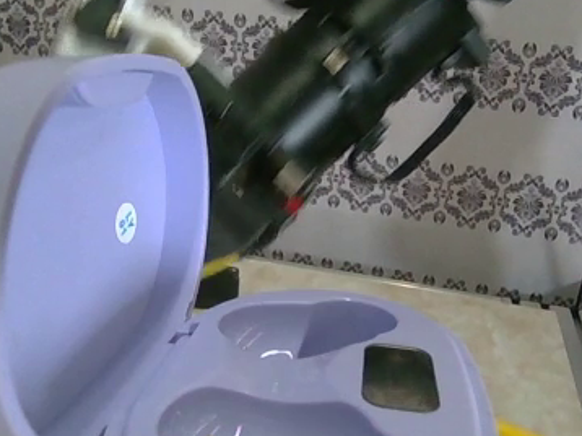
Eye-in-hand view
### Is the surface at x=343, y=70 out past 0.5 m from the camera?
nope

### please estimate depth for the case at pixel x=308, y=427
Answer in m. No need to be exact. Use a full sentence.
The distance from the camera to the case at pixel x=308, y=427 is 0.07 m.

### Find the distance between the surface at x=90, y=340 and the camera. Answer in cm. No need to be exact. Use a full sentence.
The camera is separated from the surface at x=90, y=340 by 8 cm.

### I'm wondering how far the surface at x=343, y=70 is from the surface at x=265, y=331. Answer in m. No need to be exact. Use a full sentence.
Measured point to point, the surface at x=265, y=331 and the surface at x=343, y=70 are 0.18 m apart.

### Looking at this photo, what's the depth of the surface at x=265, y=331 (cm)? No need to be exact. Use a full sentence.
Along the camera's viewing axis, the surface at x=265, y=331 is 9 cm out.

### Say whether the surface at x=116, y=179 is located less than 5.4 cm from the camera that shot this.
nope

